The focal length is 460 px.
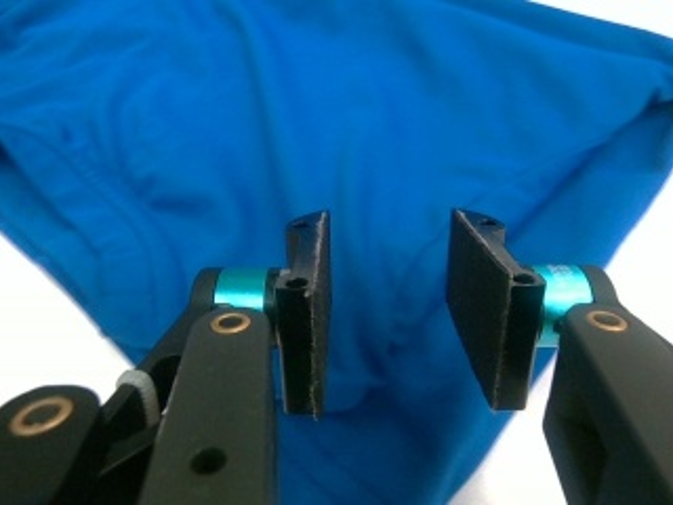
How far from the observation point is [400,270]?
16.2 cm

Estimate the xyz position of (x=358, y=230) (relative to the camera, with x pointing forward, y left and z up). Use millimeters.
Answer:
(170, -8, 8)

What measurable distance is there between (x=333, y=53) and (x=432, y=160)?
0.075 metres

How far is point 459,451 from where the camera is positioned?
12.9 centimetres

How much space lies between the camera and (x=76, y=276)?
0.164 metres

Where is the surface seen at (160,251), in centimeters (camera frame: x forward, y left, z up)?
(17.1, 6.5, 0.0)

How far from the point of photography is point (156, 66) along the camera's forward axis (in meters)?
0.219

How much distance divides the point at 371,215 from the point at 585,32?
0.127 meters

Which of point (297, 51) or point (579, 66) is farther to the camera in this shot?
point (297, 51)

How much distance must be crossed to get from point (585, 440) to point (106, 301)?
0.482ft

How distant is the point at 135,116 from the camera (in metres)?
0.204

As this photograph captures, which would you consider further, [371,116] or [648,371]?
[371,116]

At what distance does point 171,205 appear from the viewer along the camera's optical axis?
0.603ft

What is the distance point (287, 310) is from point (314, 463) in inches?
3.22

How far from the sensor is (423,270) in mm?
160

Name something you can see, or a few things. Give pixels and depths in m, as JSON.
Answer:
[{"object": "cloth", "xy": [247, 127], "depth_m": 0.195}]

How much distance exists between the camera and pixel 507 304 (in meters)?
0.080

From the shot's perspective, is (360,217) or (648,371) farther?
(360,217)
